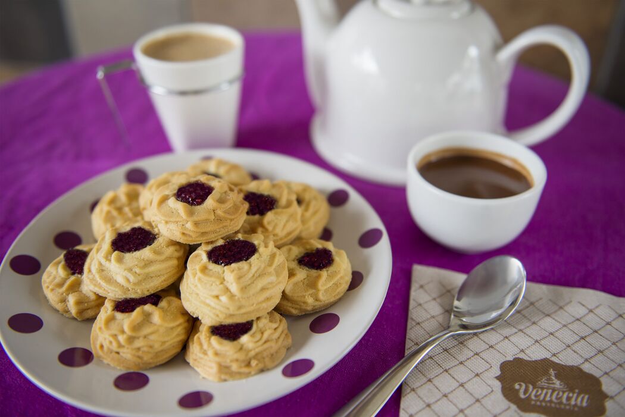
**Question:** camera to the metal glass holder distance pls
[1] 78 cm
[2] 46 cm
[3] 133 cm
**Answer:** [2] 46 cm

**Question:** camera to the spoon bowl @ [488, 294] distance pls
[1] 9 cm
[2] 15 cm
[3] 37 cm
[4] 23 cm
**Answer:** [3] 37 cm

**Question:** camera to the white glass of coffee distance pls
[1] 160 cm
[2] 85 cm
[3] 45 cm
**Answer:** [3] 45 cm

**Question:** camera to the white ceramic cup @ [469, 211] distance pls
[1] 37 cm
[2] 72 cm
**Answer:** [1] 37 cm

**Question:** camera to the stack of cookies distance pls
[1] 33 cm
[2] 69 cm
**Answer:** [1] 33 cm

**Question:** camera to the butter cookie @ [234, 279] distance pls
[1] 17 cm
[2] 67 cm
[3] 33 cm
**Answer:** [3] 33 cm

**Question:** For the butter cookie @ [234, 279], is its width over 10 cm?
[1] No
[2] Yes
**Answer:** [1] No

**Question:** I'm curious how wide the white ceramic cup @ [469, 211] is.
[1] 7 cm
[2] 4 cm
[3] 12 cm
[4] 2 cm
**Answer:** [1] 7 cm

